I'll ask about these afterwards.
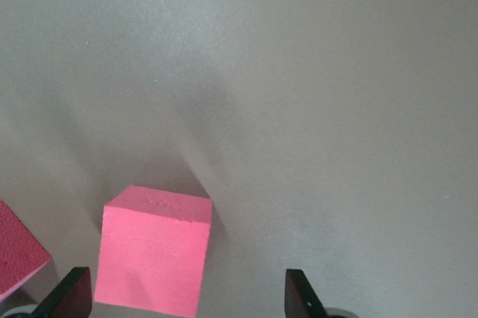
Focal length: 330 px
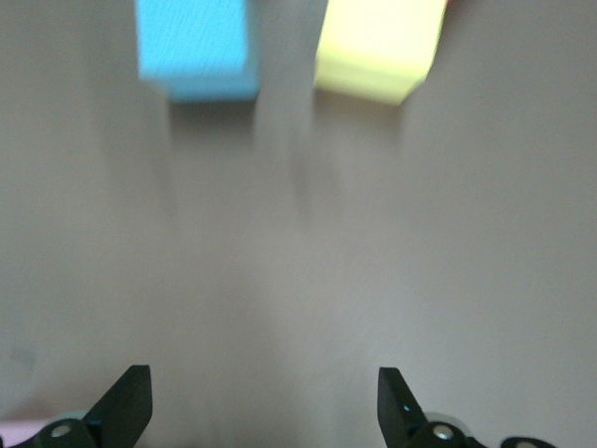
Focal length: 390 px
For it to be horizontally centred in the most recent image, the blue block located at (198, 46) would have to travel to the right.
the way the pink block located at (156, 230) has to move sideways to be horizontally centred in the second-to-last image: right.
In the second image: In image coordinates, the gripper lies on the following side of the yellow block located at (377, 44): left.
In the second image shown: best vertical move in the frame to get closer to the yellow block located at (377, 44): up
